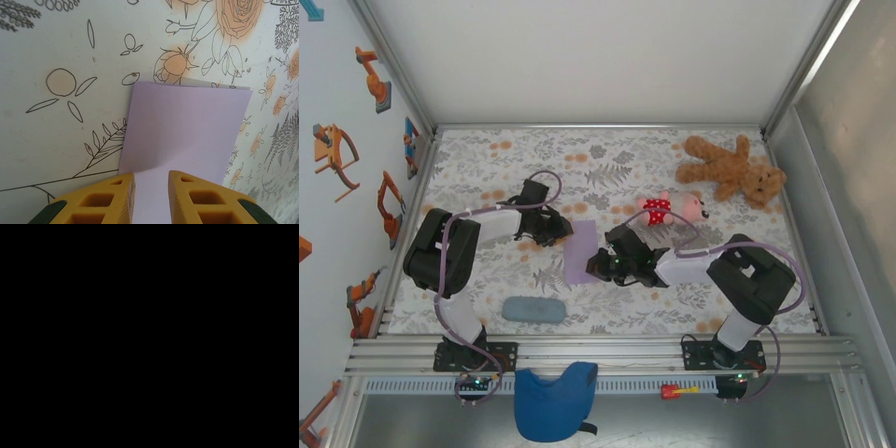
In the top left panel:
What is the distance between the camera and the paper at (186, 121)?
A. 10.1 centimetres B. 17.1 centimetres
A
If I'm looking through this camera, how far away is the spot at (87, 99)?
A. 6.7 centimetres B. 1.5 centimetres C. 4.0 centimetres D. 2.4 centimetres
A
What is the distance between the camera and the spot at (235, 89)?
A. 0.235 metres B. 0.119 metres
B
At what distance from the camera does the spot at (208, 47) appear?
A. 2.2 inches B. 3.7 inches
B
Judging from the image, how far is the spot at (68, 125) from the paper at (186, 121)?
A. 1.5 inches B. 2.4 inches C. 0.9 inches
B
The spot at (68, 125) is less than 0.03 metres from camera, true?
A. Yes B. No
B
